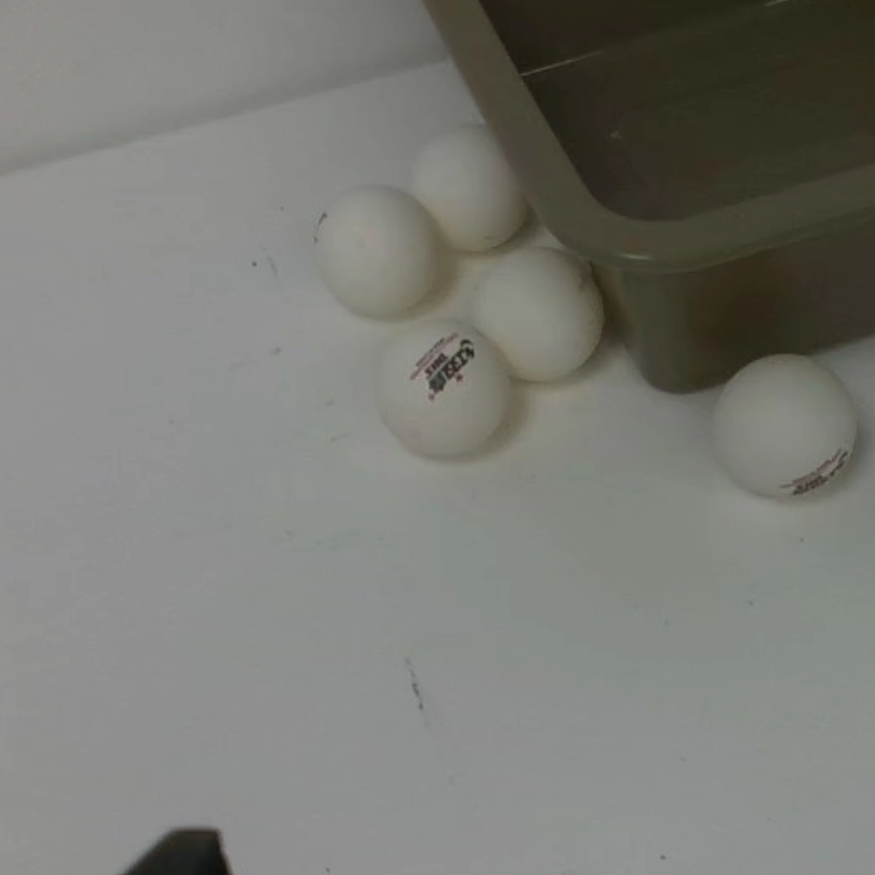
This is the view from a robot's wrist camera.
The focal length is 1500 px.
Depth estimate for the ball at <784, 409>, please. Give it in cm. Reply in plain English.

In camera coordinates, the ball at <784, 409> has a depth of 41.4 cm.

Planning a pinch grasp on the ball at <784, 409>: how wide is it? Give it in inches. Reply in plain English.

The real-world width of the ball at <784, 409> is close to 1.6 in.

